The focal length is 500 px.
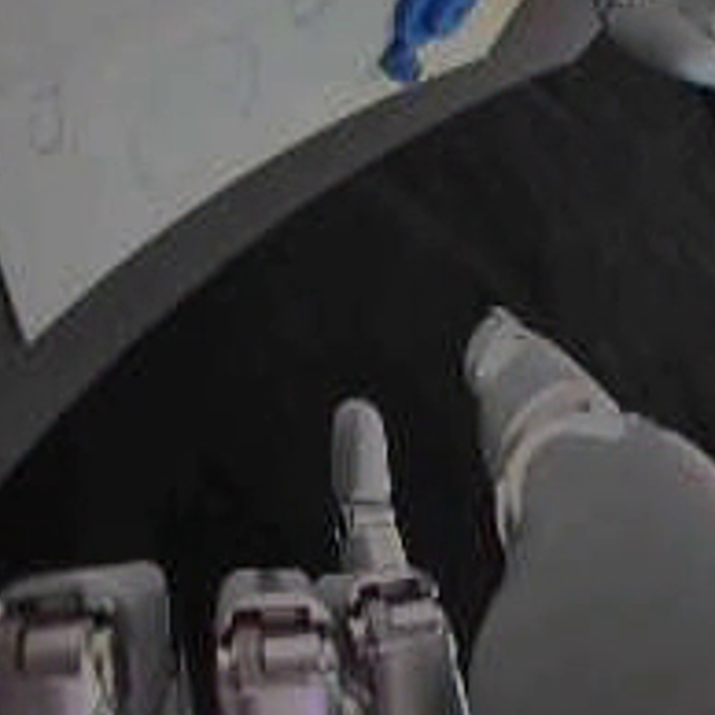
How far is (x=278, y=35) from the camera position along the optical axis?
212 mm

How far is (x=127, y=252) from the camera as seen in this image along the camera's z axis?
22.9cm

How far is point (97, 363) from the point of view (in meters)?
0.280

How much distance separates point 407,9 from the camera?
0.259 m

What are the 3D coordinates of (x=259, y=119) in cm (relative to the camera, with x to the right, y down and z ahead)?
(-5.1, -9.6, 25.0)

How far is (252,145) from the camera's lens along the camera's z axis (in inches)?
10.31

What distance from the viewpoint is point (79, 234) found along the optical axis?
19.4 cm

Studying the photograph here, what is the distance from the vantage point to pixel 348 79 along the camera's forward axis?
0.948ft

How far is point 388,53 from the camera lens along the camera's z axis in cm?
29.3

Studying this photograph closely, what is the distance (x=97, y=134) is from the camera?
0.552 ft
